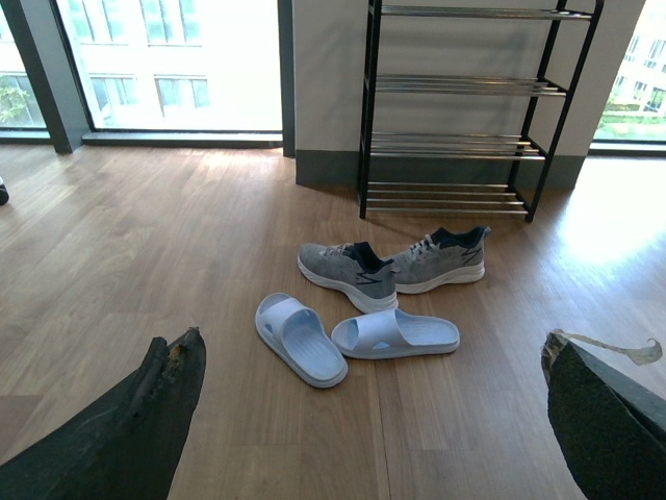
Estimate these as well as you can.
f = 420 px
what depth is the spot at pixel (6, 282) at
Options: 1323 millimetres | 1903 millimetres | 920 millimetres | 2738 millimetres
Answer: 920 millimetres
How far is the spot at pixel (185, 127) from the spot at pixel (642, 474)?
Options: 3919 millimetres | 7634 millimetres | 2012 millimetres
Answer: 2012 millimetres
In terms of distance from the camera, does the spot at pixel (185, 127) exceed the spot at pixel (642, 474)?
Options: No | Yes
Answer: Yes
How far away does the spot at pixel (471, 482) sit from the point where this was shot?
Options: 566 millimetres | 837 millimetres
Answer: 566 millimetres
